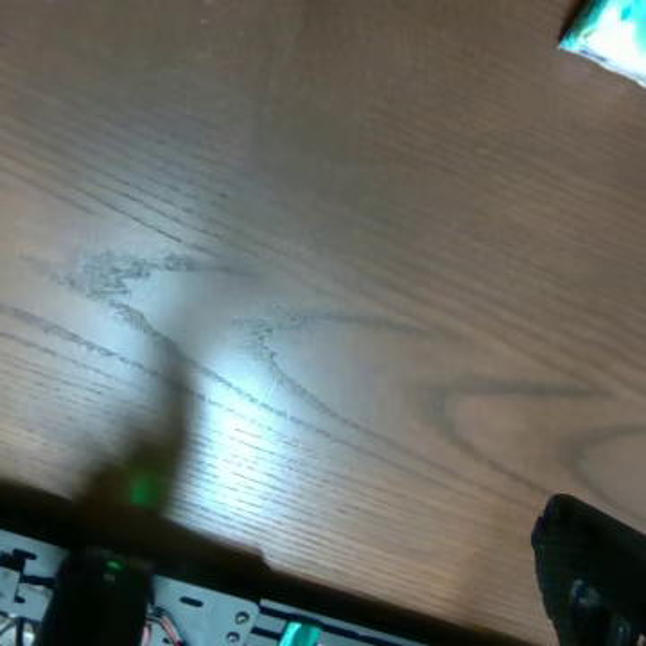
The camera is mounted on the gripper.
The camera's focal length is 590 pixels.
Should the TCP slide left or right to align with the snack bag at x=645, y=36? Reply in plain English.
Right, judging by the image.
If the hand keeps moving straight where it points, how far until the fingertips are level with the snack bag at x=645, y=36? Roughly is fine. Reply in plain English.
20 cm or so.
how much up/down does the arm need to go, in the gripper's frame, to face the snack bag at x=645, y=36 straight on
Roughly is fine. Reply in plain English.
Move 7 cm up.
